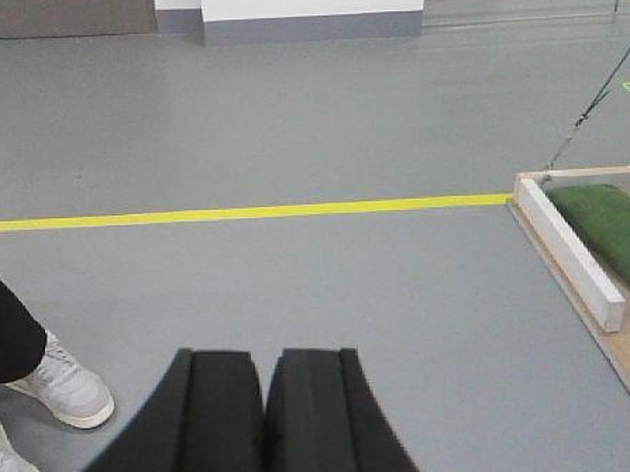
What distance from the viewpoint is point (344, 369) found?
6.13 inches

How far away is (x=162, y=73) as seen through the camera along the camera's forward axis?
9.159 feet

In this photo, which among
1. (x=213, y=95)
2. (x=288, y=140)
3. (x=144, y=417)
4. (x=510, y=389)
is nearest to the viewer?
(x=144, y=417)

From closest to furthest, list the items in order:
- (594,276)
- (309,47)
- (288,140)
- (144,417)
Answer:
(144,417) < (594,276) < (288,140) < (309,47)

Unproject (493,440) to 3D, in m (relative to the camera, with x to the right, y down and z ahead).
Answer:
(0.305, 0.350, 1.233)

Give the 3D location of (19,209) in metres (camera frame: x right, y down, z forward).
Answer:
(-0.832, -0.075, 1.920)

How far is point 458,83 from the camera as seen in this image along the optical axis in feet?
8.557

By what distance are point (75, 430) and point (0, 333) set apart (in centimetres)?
24.5

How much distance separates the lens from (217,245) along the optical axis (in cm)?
174.5

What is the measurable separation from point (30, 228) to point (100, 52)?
4.754 ft

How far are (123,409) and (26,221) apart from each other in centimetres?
79.6

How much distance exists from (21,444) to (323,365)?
124.7cm

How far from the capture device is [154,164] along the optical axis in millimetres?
2127

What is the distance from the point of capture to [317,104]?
247.7 cm

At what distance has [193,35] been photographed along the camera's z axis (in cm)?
319.1

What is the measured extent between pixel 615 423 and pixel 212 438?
4.287ft

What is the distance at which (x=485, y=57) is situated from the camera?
111.45 inches

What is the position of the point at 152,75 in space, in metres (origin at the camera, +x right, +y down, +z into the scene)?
(-0.656, -0.652, 2.780)

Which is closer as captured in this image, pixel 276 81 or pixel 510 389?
pixel 510 389

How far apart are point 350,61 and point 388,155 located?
2.756 ft

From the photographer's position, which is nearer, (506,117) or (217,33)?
(506,117)

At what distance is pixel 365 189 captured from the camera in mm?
1971

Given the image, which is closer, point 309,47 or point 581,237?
point 581,237
